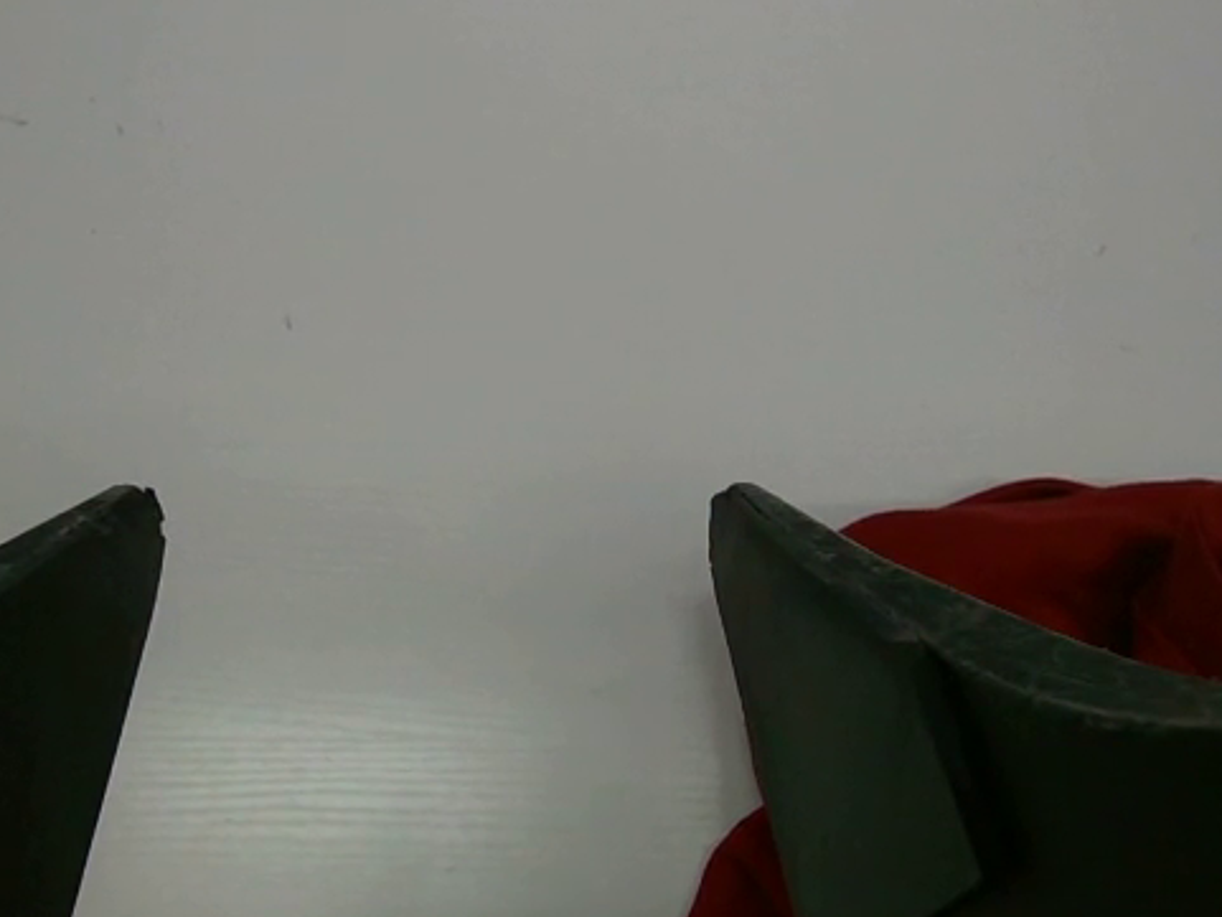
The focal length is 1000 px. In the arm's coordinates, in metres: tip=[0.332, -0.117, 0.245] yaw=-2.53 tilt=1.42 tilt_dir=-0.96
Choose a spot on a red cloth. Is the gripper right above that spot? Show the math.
Red cloth: at (1159, 572)
Spot straight below the gripper: (460, 773)
Error right in the picture ≈ 0.218 m
Error up in the picture ≈ 0.045 m
Picture right, in the arm's axes = (cos(yaw), sin(yaw)) = (cos(-2.53), sin(-2.53)) = (-0.819, -0.574)
Picture up, in the arm's axes = (-sin(yaw), cos(yaw)) = (0.574, -0.819)
Move = error right * picture right + error up * picture up = 0.218 * (-0.819, -0.574) + 0.045 * (0.574, -0.819) = (-0.153, -0.162) m
Goal = tip + move = (0.332, -0.117) + (-0.153, -0.162) = (0.179, -0.279) m
Length of the move = sqrt((-0.153)^2 + (-0.162)^2) = 0.223 m
Lined up (within 0.02 m)? 0.223 >= 0.02, so no
